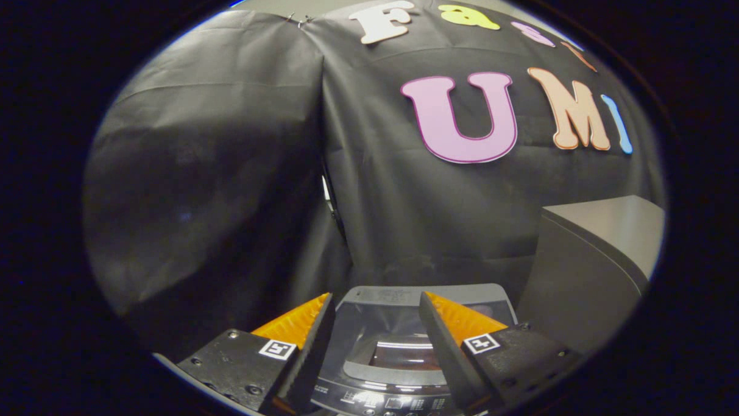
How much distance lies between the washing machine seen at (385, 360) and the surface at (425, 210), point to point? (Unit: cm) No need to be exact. 33
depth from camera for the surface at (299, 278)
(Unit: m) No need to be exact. 0.39
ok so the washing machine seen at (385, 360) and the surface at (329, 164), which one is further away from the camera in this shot surface at (329, 164)
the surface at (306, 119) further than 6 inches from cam Yes
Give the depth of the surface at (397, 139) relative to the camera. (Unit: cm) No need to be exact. 36
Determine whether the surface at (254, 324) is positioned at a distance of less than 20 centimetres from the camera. No
